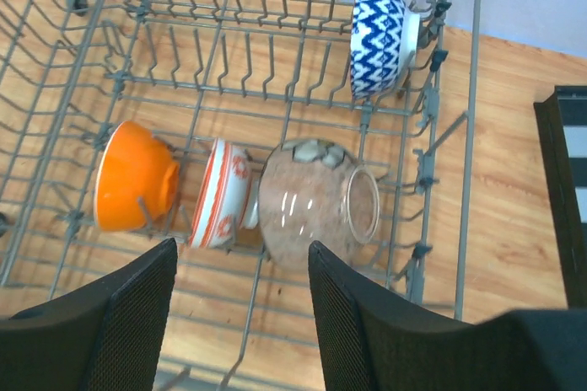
The approach-axis offset between the TCP and the blue-white bowl at pixel column 385, row 24 is 24.7 cm.
Counting only the direction the gripper points, the beige bowl at pixel column 318, row 197 is ahead of the jaw tips by 10.3 cm.
For the fingers to line up with the blue-white bowl at pixel column 385, row 24, the hand should shift 12.0 cm right.
The side-to-side move that centers the gripper on the beige bowl at pixel column 318, row 197 is 5.4 cm right.
